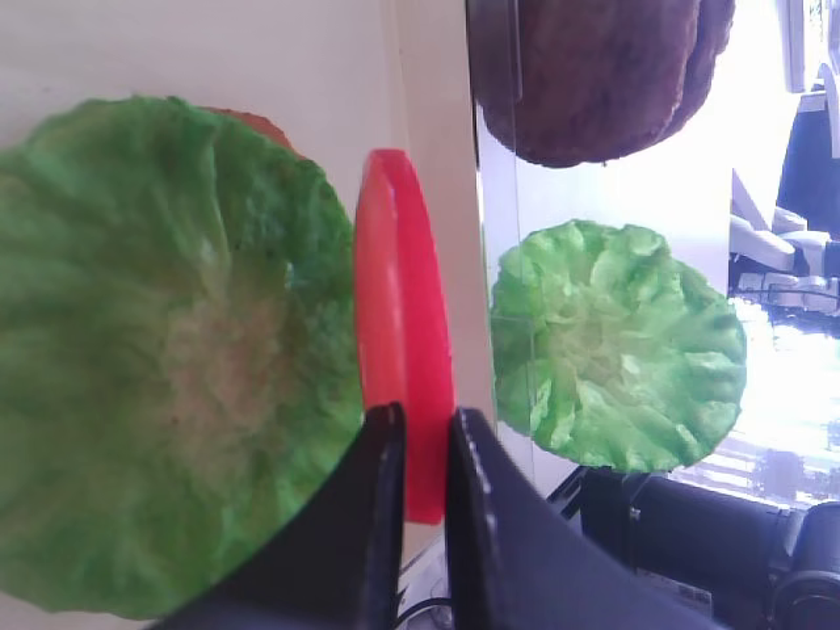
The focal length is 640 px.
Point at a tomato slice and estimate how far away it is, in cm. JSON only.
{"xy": [400, 305], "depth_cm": 10.7}
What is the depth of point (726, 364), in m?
0.257
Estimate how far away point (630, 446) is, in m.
0.292
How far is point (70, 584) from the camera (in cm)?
13.8
